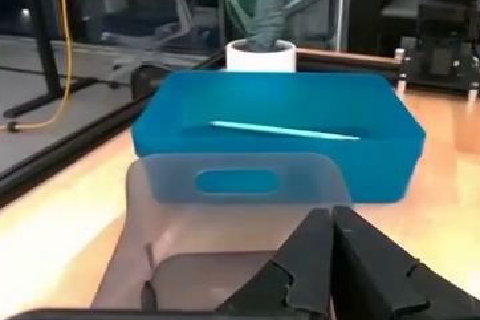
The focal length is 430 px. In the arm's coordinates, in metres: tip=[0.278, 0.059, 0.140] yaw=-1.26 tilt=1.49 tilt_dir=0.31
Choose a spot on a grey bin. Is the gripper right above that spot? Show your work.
Grey bin: pixel (235, 181)
Spot straight below the gripper: below the image
Offset right in the image ≈ -0.049 m
Offset up in the image ≈ 0.190 m
Image right, in the arm's axes = (cos(yaw), sin(yaw)) = (cos(-1.26), sin(-1.26)) = (0.306, -0.952)
Image up, in the arm's axes = (-sin(yaw), cos(yaw)) = (0.952, 0.306)
Move = offset right · image right + offset up · image up = -0.049 · (0.306, -0.952) + 0.190 · (0.952, 0.306) = (0.166, 0.105) m
Target = tip + move = (0.278, 0.059) + (0.166, 0.105) = (0.444, 0.164) m
Length of the move = √(0.166² + 0.105²) = 0.196 m
Lined up (within 0.02 m)? 0.196 ≥ 0.02, so no
